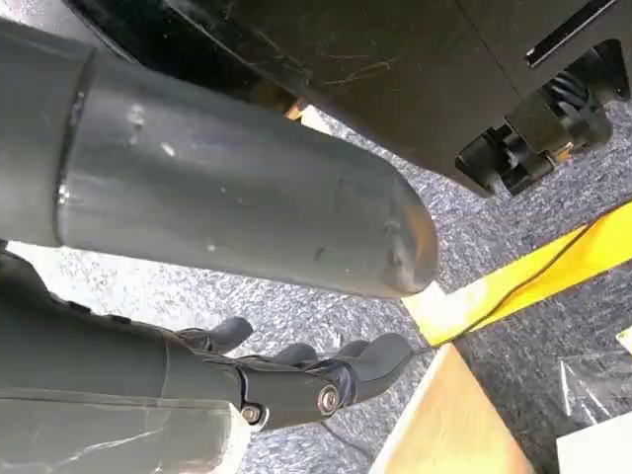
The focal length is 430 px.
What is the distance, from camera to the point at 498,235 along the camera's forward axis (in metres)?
0.574

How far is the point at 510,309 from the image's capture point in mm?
579

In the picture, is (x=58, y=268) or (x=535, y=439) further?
(x=58, y=268)

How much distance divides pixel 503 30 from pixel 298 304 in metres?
0.617

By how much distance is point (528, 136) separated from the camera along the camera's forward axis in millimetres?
184

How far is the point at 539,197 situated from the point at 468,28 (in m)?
0.481

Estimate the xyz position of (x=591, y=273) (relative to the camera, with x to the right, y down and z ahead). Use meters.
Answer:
(0.337, 0.044, 0.534)

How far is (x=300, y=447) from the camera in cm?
76.5

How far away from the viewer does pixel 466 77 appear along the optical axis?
14.5cm

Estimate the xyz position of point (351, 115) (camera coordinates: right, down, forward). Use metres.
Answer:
(0.011, -0.040, 0.142)

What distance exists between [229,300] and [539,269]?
1.648 ft

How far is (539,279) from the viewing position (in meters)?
0.558

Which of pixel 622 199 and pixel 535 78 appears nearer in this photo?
pixel 535 78

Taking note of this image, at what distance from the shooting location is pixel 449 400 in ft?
1.686

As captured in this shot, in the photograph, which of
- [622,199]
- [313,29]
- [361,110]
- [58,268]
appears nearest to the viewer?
[313,29]

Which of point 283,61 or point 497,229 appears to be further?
point 497,229

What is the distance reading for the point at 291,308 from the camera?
72.6 cm

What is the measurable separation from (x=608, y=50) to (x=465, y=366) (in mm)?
507

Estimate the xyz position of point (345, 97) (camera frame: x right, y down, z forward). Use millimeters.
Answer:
(9, -44, 134)

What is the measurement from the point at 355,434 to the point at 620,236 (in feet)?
1.586

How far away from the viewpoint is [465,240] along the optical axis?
0.593 m

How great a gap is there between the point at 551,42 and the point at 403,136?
56 mm

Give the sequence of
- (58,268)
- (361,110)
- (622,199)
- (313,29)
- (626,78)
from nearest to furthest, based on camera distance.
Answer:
(313,29)
(361,110)
(626,78)
(622,199)
(58,268)
